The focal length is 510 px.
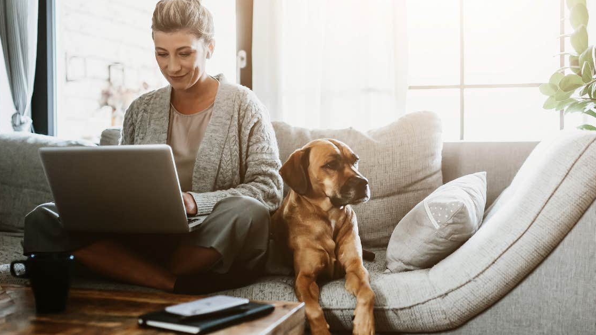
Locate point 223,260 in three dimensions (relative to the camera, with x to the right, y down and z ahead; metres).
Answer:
(-0.20, 0.25, 1.34)

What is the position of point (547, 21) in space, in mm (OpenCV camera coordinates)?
(1340, -784, 2747)

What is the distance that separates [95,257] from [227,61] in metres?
2.78

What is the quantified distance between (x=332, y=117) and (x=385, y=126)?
802 millimetres

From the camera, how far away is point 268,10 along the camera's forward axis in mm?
2865

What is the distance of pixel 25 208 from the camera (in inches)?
87.6

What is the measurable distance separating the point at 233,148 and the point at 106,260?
0.55m

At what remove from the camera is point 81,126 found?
153 inches

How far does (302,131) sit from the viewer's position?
6.72ft

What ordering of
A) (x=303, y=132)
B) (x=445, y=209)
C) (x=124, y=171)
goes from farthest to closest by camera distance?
(x=303, y=132) > (x=445, y=209) > (x=124, y=171)

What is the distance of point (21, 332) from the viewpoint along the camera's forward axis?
88 centimetres

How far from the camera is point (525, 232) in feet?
4.10

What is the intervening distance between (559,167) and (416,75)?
1748mm

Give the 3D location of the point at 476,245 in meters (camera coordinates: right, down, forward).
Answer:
(0.46, 0.20, 1.32)

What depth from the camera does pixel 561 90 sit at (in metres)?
2.02

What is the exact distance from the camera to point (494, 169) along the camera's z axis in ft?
6.30

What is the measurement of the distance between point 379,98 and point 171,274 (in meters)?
1.63

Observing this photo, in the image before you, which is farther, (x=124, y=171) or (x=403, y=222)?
(x=403, y=222)

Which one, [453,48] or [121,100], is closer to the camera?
[453,48]

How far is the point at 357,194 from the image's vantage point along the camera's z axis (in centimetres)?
147

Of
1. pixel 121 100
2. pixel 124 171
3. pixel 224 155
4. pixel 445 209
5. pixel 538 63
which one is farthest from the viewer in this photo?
pixel 121 100

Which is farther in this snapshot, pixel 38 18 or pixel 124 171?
pixel 38 18

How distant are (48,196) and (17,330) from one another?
57.1 inches
